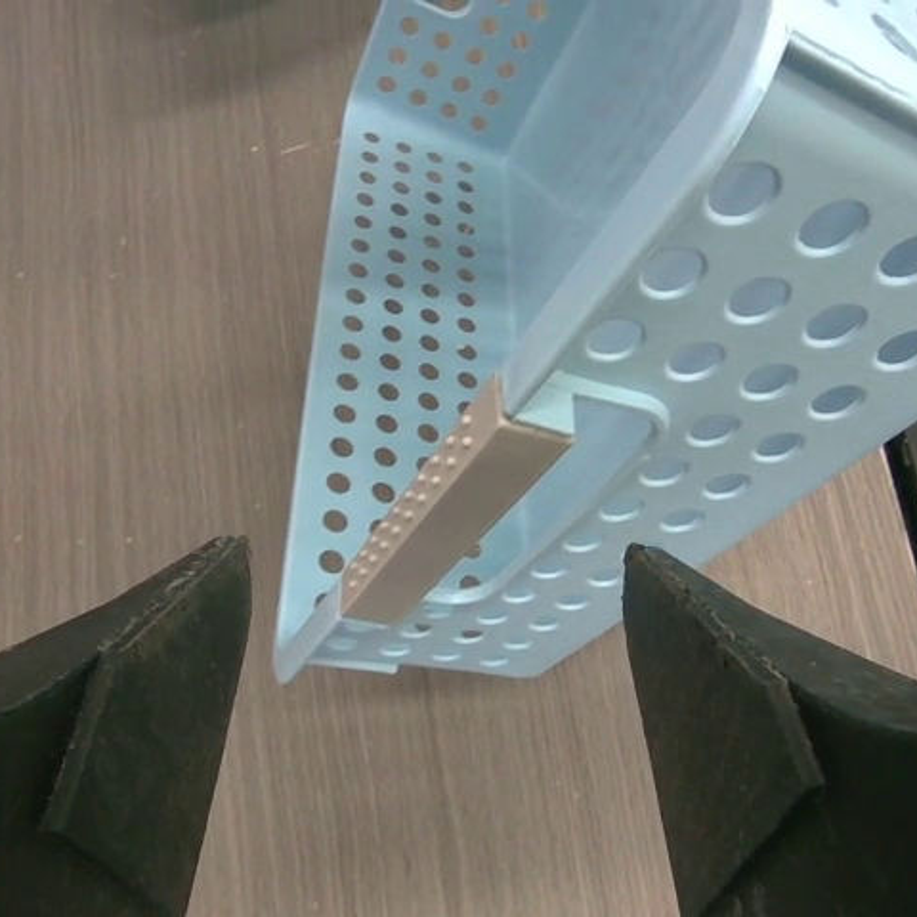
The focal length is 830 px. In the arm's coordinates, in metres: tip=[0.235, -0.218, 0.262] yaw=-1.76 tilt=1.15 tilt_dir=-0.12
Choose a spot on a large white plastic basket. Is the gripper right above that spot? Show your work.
Large white plastic basket: at (715, 218)
Spot straight below the gripper: (450, 574)
Gap right in the picture ≈ 0.045 m
Gap up in the picture ≈ 0.035 m
Picture right, in the arm's axes = (cos(yaw), sin(yaw)) = (cos(-1.76), sin(-1.76)) = (-0.188, -0.982)
Picture up, in the arm's axes = (-sin(yaw), cos(yaw)) = (0.982, -0.188)
Move = gap right * picture right + gap up * picture up = 0.045 * (-0.188, -0.982) + 0.035 * (0.982, -0.188) = (0.026, -0.051) m
New position = tip + move = (0.235, -0.218) + (0.026, -0.051) = (0.261, -0.269) m
Distance to move = sqrt(0.026^2 + (-0.051)^2) = 0.057 m
Lined up (within 0.02 m)? 0.057 >= 0.02, so no
